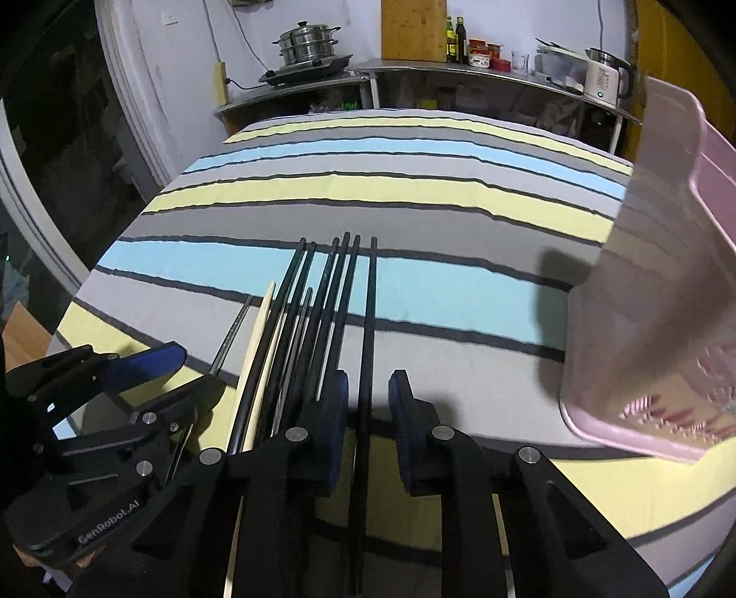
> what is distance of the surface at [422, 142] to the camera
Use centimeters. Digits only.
28.0
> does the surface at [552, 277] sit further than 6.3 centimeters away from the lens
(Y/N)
Y.
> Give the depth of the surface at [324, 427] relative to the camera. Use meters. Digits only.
0.083
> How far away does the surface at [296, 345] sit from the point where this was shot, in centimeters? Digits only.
14.5
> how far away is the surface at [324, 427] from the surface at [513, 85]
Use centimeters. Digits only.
152.0
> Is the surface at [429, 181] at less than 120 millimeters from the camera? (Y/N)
N.
